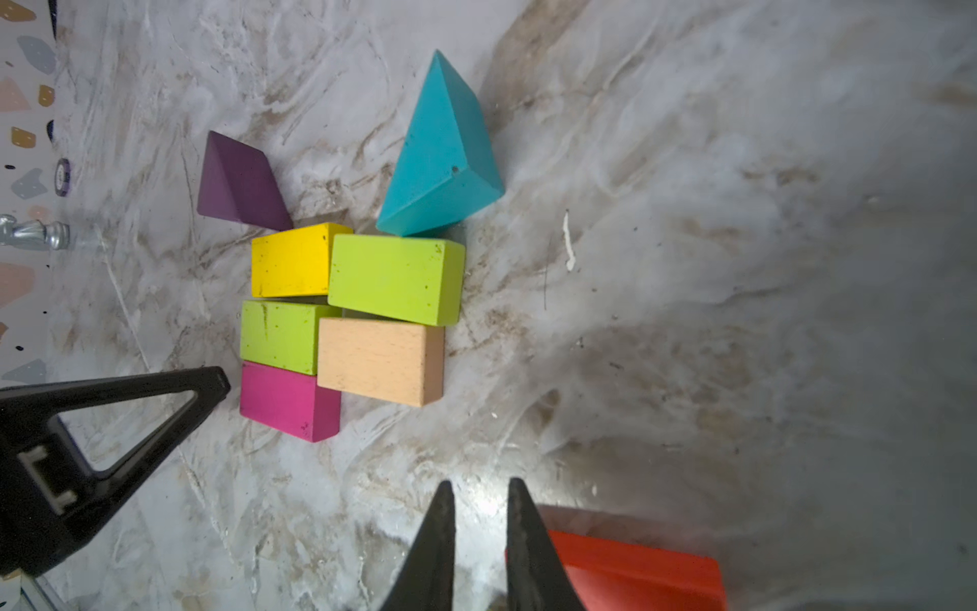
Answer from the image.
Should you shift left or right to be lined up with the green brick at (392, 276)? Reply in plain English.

In the photo, the green brick at (392, 276) is found to the left of the gripper.

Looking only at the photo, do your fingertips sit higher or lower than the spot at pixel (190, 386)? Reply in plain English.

The fingertips are lower in the photo.

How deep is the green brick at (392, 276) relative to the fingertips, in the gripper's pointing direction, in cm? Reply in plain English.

The approach-axis offset between the TCP and the green brick at (392, 276) is 6.1 centimetres.

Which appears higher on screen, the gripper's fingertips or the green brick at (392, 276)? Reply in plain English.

The green brick at (392, 276) is higher in the image.

